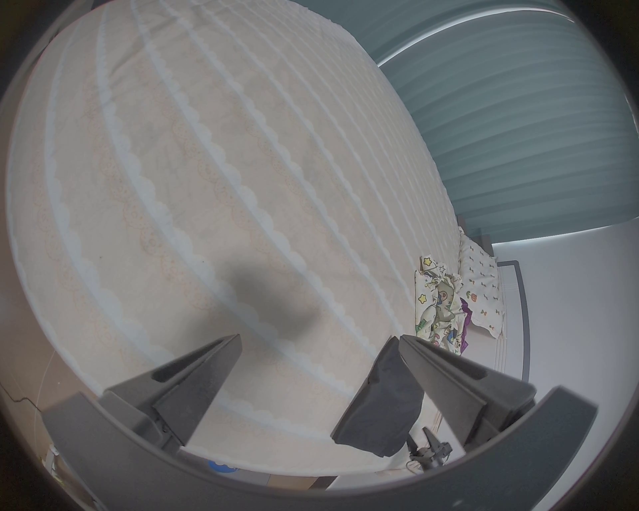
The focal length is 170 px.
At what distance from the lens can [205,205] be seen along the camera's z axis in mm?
133

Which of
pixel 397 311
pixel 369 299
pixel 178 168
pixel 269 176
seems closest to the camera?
pixel 178 168

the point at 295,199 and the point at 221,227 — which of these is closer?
the point at 221,227

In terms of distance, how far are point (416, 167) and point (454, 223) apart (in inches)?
26.21

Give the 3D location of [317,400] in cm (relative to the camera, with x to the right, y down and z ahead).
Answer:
(-0.2, 18.3, 17.9)

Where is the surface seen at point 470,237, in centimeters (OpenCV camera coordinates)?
(147.6, -17.9, 134.7)

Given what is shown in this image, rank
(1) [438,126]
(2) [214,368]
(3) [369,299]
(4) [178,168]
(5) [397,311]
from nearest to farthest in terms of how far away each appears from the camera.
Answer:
1. (2) [214,368]
2. (4) [178,168]
3. (3) [369,299]
4. (5) [397,311]
5. (1) [438,126]

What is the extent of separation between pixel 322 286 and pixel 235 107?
24.4cm

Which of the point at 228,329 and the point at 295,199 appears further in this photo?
the point at 295,199

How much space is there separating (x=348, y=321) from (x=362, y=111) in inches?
18.79

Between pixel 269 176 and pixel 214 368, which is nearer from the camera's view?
pixel 214 368

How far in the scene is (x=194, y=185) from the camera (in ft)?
0.418

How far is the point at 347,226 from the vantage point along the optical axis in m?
0.247

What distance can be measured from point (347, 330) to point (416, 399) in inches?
12.47

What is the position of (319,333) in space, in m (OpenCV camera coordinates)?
(0.001, 0.092, 0.195)

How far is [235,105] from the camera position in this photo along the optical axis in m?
0.153

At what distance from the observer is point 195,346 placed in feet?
0.371

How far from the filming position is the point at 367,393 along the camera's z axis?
0.224 m

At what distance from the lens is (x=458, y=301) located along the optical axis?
407 mm

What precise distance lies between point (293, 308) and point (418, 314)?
33.9 centimetres

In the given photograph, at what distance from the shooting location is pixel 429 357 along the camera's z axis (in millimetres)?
61

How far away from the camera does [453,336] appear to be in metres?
0.365

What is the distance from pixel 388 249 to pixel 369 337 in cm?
16.4
